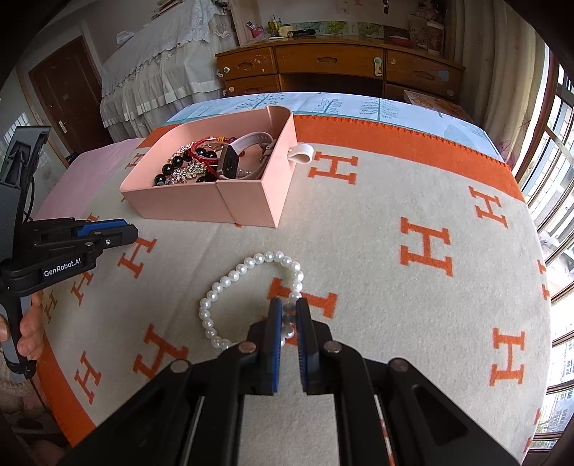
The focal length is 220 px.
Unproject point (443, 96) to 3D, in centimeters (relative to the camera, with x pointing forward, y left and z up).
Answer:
(56.7, -64.4, 61.9)

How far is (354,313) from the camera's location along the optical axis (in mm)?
128

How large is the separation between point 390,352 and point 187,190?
0.593ft

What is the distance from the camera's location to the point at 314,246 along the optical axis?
0.158 m

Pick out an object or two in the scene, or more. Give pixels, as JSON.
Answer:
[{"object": "white pearl bracelet", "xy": [229, 279]}]

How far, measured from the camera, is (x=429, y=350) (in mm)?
105

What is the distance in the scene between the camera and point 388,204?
16.9cm

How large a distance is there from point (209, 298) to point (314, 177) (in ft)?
0.454

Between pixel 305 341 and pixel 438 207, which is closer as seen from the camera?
pixel 305 341

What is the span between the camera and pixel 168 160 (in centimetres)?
24.2

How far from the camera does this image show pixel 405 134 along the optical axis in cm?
22.4

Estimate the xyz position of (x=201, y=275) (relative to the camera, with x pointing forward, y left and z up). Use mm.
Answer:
(159, 66, -22)

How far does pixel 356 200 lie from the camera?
0.575 ft

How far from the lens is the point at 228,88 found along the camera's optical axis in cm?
94.3

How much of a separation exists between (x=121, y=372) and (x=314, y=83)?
1177 millimetres

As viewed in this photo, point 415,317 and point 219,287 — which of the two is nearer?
point 415,317

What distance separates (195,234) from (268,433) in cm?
16.6
